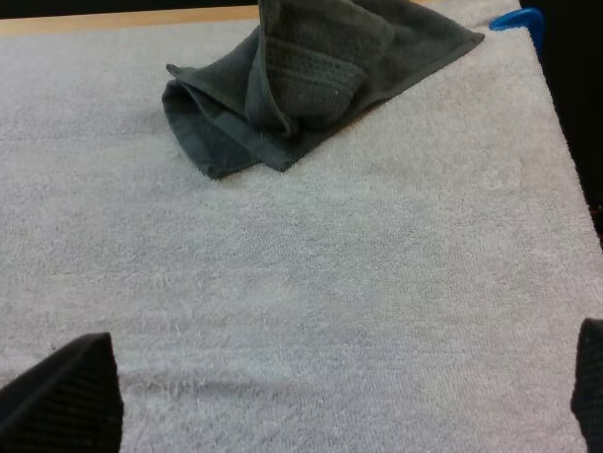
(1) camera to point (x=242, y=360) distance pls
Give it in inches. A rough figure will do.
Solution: 15 inches
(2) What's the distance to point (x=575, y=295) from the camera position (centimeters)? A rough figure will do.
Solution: 38 centimeters
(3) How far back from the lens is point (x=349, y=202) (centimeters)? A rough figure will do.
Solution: 46 centimeters
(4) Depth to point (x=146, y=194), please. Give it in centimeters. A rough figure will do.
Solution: 49 centimeters
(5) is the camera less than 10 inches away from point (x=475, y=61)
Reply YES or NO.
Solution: NO
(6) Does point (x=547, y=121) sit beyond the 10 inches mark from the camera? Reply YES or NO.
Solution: YES
